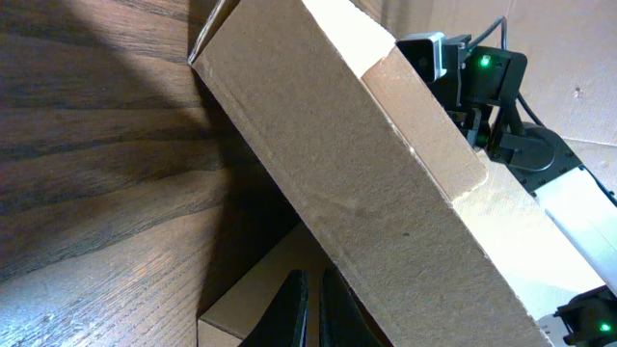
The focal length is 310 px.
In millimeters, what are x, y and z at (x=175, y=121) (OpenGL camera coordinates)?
(-42, 16, -97)

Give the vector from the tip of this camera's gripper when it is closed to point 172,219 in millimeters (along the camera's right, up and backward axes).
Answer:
(-45, 19, -8)

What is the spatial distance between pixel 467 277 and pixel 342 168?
48 millimetres

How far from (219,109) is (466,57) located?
29.1 centimetres

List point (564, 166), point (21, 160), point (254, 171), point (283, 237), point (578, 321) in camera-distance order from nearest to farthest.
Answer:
point (21, 160)
point (254, 171)
point (283, 237)
point (564, 166)
point (578, 321)

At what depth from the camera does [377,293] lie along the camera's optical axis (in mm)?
101

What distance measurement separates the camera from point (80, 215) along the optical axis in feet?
0.244

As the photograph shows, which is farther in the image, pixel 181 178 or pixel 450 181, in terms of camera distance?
pixel 450 181

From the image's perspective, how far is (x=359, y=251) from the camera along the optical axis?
9.8 cm

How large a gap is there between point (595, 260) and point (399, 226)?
1.270ft

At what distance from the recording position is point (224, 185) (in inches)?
5.05

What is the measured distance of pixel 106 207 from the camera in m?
0.080

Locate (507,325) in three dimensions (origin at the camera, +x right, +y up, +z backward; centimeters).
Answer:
(5.8, -4.5, -9.2)

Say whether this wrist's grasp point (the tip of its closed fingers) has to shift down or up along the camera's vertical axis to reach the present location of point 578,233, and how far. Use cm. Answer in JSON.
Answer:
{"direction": "down", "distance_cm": 3.1}

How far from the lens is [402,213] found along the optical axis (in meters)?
0.090

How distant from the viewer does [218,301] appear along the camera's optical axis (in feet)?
0.462

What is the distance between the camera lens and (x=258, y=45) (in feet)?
0.286

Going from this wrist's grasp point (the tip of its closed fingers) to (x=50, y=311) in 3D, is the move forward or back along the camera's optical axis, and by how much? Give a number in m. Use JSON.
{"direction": "back", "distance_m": 0.023}

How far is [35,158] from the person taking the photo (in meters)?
0.063

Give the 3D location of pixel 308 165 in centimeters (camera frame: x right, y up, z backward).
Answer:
(-0.1, 0.3, -9.5)

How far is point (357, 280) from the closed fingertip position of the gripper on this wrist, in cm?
1.7

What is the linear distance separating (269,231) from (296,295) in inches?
4.18

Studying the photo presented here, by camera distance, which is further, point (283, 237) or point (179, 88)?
point (283, 237)

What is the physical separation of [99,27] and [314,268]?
13.8cm

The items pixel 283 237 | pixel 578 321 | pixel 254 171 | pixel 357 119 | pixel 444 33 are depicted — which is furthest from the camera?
pixel 444 33

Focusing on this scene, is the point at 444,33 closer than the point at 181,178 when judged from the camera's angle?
No

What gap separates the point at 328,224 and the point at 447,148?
0.562ft
